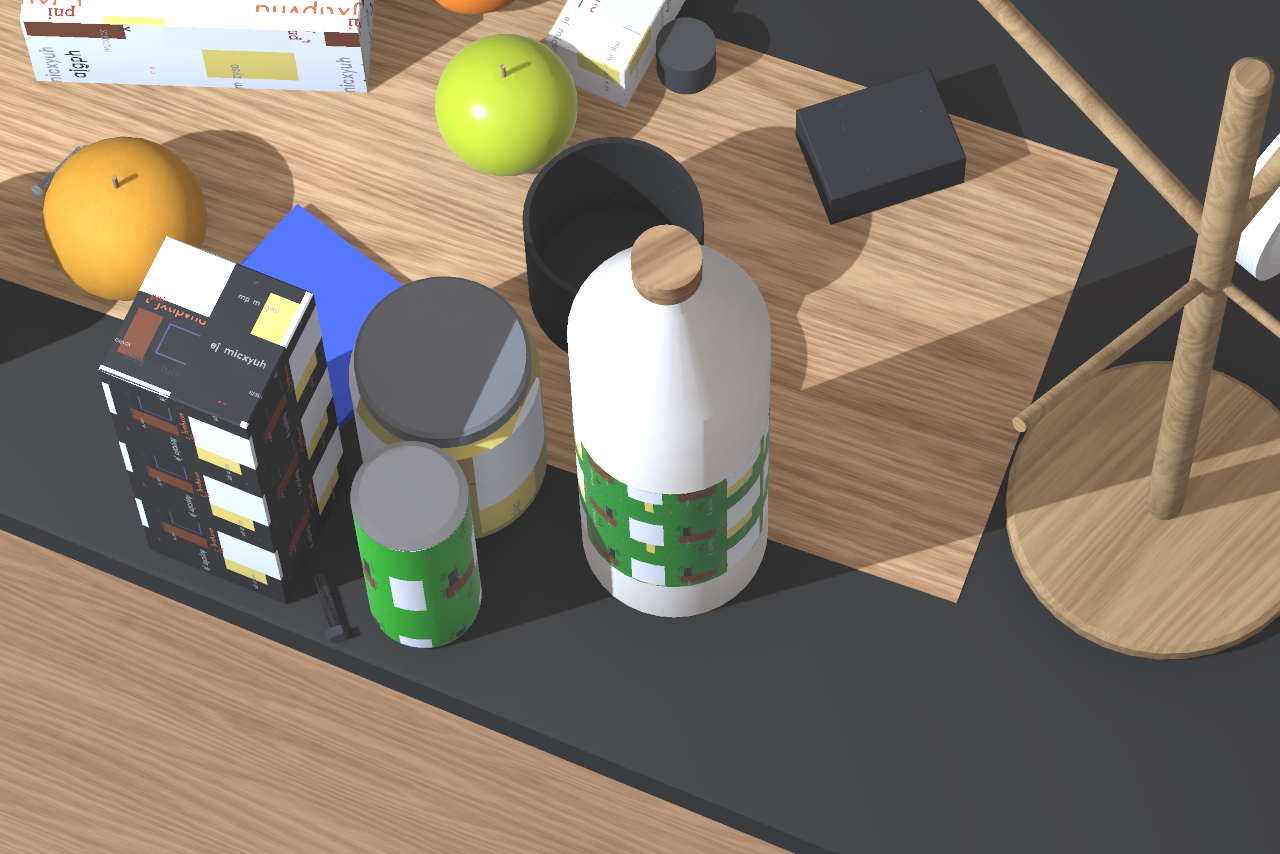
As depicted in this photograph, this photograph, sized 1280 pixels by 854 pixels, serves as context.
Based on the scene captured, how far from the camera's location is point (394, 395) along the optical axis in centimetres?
234.1

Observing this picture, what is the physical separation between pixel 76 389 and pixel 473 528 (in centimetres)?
23.8

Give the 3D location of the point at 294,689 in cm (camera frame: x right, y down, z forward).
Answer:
(-21.8, 16.6, 327.3)

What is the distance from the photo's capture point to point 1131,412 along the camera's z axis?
2.453 meters

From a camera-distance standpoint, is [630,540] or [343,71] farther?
[343,71]

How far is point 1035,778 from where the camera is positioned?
7.869 feet

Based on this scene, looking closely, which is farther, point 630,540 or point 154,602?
point 154,602

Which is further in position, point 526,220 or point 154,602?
point 154,602

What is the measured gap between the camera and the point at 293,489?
236.5cm

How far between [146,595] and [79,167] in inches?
34.57

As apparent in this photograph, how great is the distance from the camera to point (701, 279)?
7.131 feet

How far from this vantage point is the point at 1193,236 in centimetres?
250.3

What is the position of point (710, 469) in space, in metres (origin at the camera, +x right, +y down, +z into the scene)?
(0.031, 0.019, 2.272)

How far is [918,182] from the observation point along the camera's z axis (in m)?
2.497

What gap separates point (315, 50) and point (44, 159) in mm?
147

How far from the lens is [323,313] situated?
2487 millimetres

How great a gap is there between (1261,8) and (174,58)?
534 millimetres
